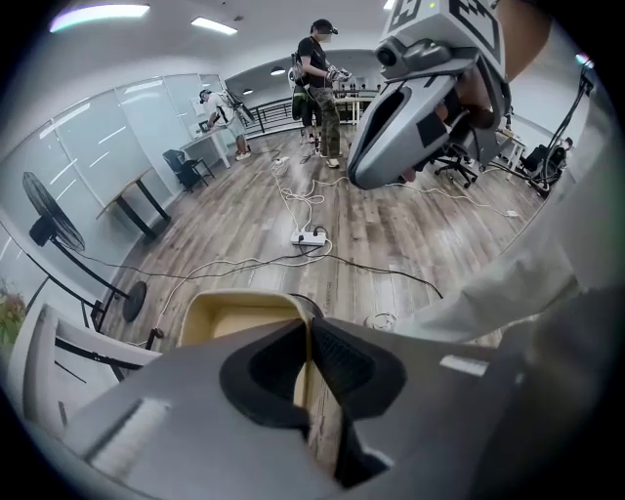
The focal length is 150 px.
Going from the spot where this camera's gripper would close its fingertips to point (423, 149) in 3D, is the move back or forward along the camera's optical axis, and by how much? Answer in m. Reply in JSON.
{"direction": "back", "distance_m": 0.042}

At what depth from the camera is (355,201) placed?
3.815 feet

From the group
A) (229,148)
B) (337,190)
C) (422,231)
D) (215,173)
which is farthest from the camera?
(229,148)

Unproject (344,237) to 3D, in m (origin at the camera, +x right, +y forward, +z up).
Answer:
(0.232, 0.941, 0.055)

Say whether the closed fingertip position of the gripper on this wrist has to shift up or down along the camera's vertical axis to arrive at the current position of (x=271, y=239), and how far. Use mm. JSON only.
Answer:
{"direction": "up", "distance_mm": 99}

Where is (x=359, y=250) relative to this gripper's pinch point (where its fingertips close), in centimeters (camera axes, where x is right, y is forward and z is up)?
(30.2, 75.3, 2.7)

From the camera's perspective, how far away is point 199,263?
0.988 m

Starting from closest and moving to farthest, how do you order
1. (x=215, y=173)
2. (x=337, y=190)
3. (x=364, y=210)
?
(x=364, y=210) → (x=337, y=190) → (x=215, y=173)

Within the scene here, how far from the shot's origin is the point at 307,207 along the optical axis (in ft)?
3.934

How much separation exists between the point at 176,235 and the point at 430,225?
2.396 meters

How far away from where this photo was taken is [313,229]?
3.354ft

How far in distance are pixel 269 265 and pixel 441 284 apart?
3.341 ft

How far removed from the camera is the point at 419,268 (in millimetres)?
729

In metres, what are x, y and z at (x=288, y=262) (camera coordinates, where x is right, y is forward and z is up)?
(-0.121, 0.884, -0.097)

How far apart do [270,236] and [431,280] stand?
105.4 centimetres

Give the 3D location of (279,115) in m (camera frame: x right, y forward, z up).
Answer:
(-0.895, 3.668, 4.082)

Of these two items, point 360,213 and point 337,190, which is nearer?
point 360,213

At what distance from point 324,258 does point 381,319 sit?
0.449 m

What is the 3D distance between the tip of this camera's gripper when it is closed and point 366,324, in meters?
0.637

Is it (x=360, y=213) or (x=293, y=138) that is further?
(x=293, y=138)

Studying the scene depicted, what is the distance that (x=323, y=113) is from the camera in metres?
1.296

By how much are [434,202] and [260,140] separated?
14.763ft

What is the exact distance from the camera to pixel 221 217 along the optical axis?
4.357 feet

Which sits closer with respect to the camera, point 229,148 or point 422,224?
point 422,224

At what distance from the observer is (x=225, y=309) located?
151 millimetres

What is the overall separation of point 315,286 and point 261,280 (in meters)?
0.322

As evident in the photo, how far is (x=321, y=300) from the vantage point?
2.338 ft
